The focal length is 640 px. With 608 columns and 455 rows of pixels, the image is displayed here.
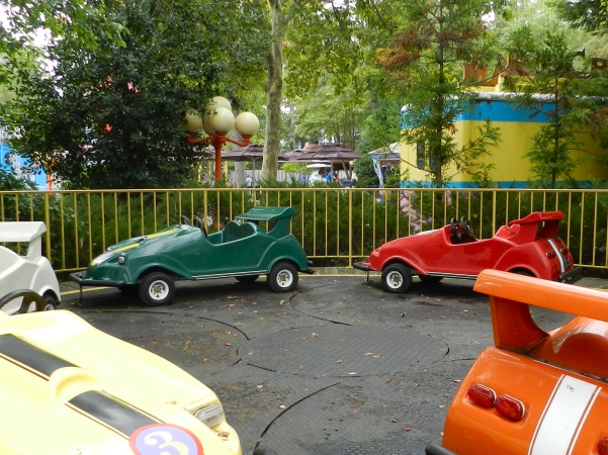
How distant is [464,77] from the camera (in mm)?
11825

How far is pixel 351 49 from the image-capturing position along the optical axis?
18.9m

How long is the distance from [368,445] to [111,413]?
184 centimetres

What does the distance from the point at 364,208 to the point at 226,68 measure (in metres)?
5.54

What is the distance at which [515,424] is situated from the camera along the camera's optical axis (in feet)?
8.06

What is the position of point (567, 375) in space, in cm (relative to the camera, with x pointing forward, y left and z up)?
(245, -103, -58)

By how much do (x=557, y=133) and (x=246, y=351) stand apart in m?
7.79

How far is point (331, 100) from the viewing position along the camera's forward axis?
37.0 m

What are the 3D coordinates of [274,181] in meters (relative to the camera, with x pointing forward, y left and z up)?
(12.04, 0.52, 0.85)

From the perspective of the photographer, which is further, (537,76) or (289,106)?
(289,106)

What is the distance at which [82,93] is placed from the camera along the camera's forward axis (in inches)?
462

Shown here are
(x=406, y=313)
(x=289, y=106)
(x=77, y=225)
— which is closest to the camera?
(x=406, y=313)

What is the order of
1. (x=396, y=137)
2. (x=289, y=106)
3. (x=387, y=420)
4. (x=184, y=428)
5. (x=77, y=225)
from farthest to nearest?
(x=289, y=106)
(x=396, y=137)
(x=77, y=225)
(x=387, y=420)
(x=184, y=428)

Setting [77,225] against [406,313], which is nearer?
[406,313]

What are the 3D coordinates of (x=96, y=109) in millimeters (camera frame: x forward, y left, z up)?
(11777, 3630, 2076)

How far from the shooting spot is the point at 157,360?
2.90 metres

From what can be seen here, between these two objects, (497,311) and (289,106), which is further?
(289,106)

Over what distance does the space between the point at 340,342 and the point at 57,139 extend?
26.5ft

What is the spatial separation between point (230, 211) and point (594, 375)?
27.7 ft

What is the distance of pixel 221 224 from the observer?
1051 cm

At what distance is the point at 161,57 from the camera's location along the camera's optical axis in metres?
12.6

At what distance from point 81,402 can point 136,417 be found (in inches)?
7.6

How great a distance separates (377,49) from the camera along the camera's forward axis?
13050mm
